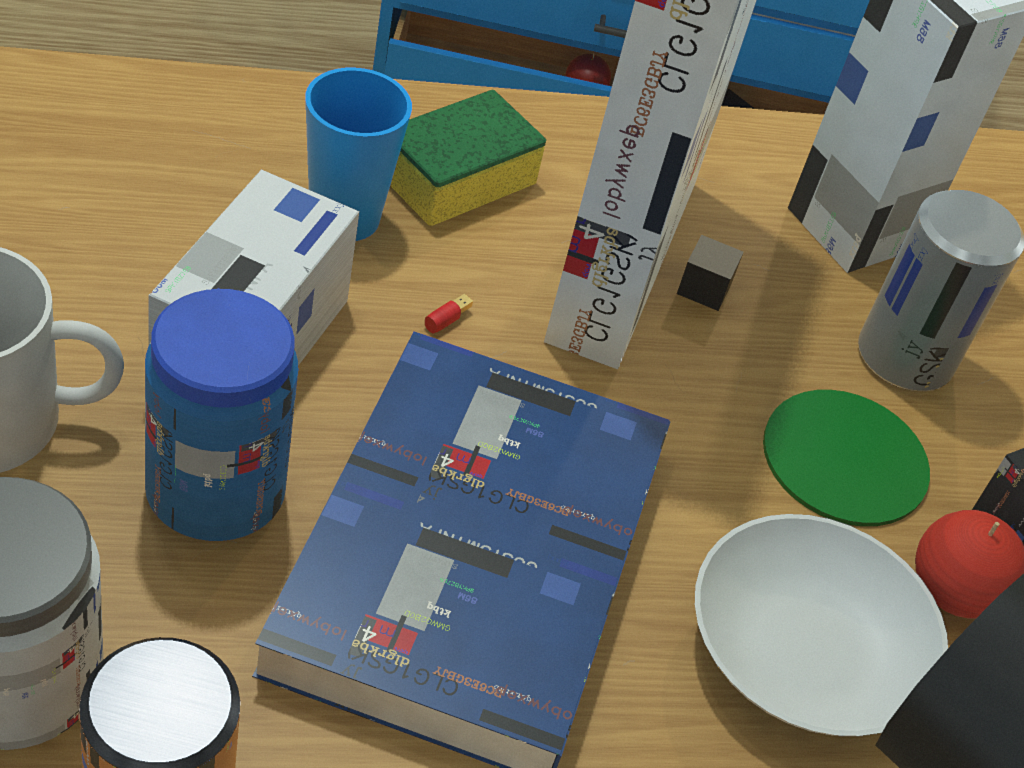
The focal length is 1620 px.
**Estimate the distance from the camera to the bowl at column 817, row 622. I need it in inches.**
35.7

**Estimate the distance from the camera to the jar at column 219, row 413. I need it in inches.**
31.4

**Estimate the distance from the camera to the book at column 467, row 557. I need it in inches.**
33.9

